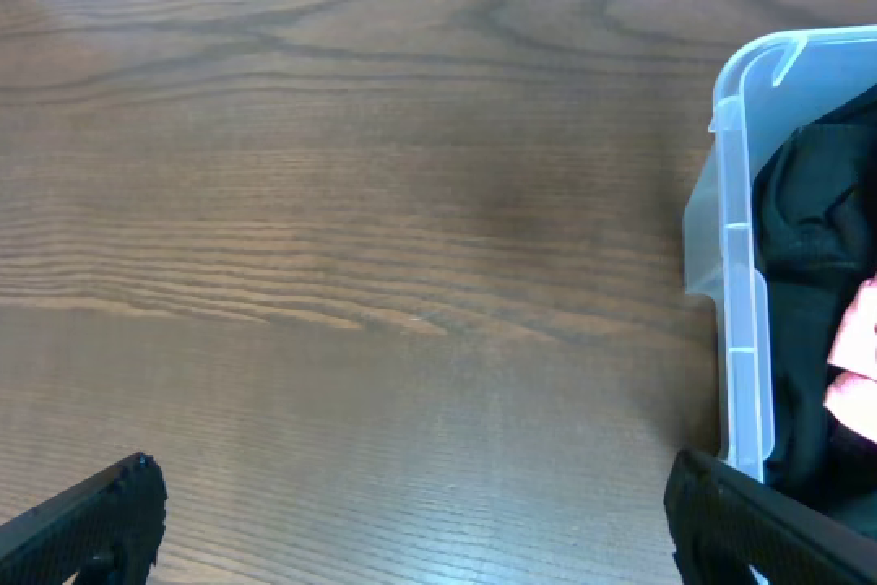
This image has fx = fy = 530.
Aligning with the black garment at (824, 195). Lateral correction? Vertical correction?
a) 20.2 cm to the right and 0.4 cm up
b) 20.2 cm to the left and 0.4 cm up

a) 20.2 cm to the right and 0.4 cm up

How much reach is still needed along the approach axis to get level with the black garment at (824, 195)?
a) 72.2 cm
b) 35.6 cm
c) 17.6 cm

c) 17.6 cm

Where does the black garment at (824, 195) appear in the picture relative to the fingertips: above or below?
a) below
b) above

b) above

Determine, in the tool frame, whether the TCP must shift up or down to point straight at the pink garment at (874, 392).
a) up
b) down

b) down

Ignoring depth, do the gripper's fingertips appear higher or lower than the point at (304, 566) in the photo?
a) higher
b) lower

a) higher

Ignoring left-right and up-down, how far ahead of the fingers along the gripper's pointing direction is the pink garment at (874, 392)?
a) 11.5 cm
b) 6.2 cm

a) 11.5 cm

